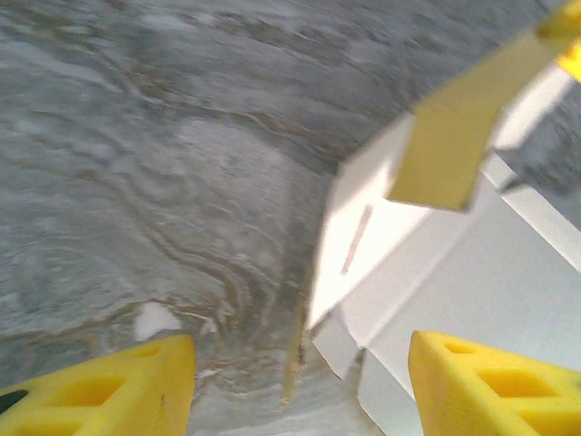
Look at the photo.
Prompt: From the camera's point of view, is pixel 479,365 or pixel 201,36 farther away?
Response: pixel 201,36

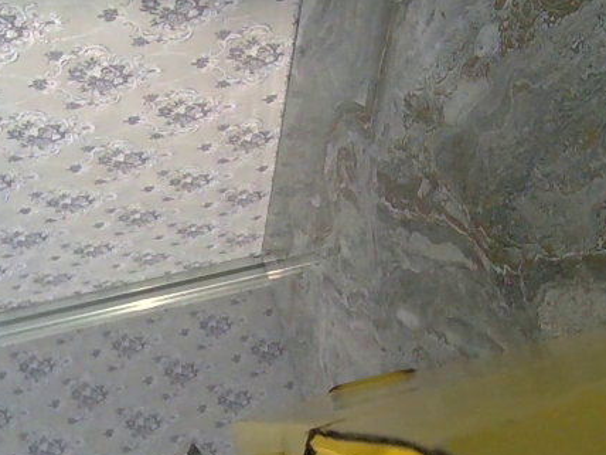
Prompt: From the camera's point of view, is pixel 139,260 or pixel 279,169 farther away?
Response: pixel 139,260

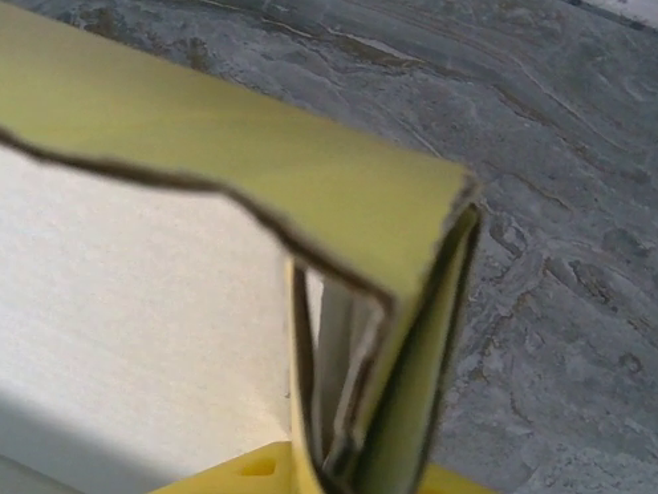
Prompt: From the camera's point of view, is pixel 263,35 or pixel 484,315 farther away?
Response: pixel 263,35

